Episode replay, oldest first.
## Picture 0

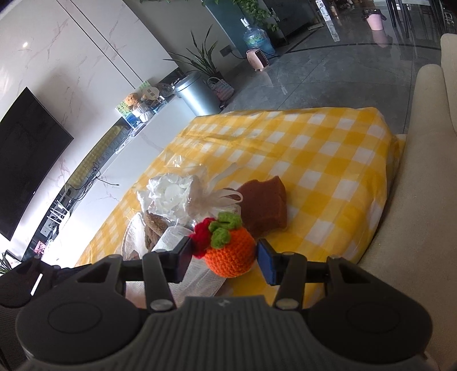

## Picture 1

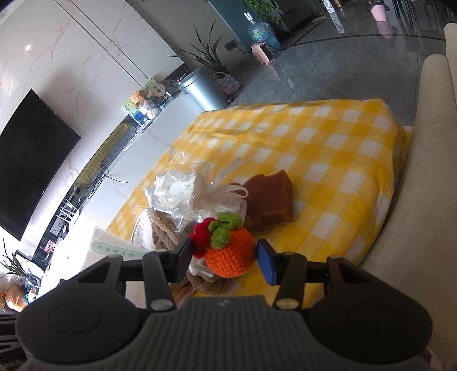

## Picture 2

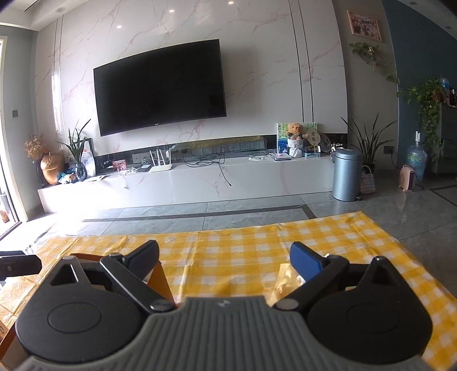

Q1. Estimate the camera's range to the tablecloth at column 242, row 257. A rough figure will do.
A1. Approximately 48 cm.

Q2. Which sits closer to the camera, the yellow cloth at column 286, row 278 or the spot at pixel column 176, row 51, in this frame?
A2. Should be the yellow cloth at column 286, row 278.

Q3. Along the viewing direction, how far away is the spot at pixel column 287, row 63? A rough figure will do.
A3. Maybe 157 cm.

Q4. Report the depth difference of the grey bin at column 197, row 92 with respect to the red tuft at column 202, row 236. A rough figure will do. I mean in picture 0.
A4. Roughly 144 cm farther from the camera.

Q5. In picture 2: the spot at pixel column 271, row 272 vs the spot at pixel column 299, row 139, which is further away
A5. The spot at pixel column 299, row 139, it's more distant.

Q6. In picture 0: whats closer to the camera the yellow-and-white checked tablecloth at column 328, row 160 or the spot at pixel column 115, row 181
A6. Pretty sure it's the yellow-and-white checked tablecloth at column 328, row 160.

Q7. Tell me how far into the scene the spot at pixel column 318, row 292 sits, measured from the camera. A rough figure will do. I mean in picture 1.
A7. It's roughly 18 cm from the lens.

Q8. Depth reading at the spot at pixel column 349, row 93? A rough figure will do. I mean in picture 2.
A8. About 166 cm from the camera.

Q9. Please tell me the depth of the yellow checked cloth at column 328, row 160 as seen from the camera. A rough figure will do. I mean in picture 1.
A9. It's roughly 27 cm from the lens.

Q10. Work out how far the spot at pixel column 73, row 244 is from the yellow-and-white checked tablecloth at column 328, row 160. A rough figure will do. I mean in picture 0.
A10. Best guess: 196 cm.

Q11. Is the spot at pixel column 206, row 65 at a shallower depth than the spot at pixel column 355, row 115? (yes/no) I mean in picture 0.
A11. No.

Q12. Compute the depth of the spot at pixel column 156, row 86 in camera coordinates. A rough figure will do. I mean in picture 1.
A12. Close to 171 cm.

